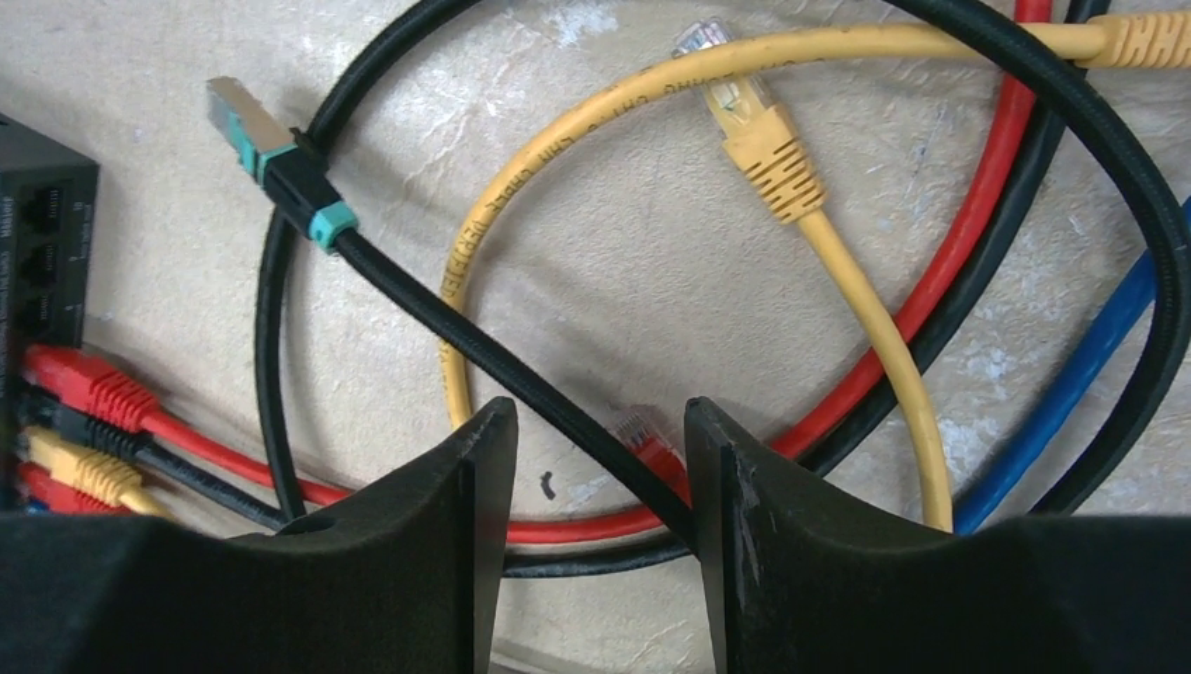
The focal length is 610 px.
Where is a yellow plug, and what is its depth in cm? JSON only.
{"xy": [84, 469], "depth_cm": 17.9}
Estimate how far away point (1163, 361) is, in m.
0.120
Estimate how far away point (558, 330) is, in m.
0.155
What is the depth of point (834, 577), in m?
0.054
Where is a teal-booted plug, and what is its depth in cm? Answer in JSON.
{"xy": [287, 174], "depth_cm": 12.8}
